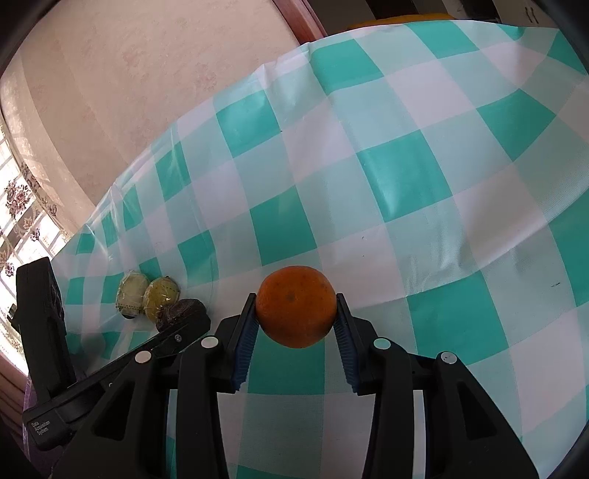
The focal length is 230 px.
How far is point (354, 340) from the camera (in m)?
0.080
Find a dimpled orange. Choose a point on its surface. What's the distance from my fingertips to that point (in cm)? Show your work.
Where the fingertips would meet: at (298, 306), depth ≈ 12.9 cm
Dimpled orange: at (295, 300), depth ≈ 9.7 cm
Ahead = object depth − fingertip depth = 9.7 − 12.9 = -3.2 cm
Right of the fingertips ≈ -0.1 cm
Down from the fingertips ≈ -1.2 cm
Total distance = √(ahead² + right² + down²) = √((-3.2)² + (-0.1)² + (-1.2)²) = 3.4 cm
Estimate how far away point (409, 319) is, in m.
0.121
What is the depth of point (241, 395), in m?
0.131
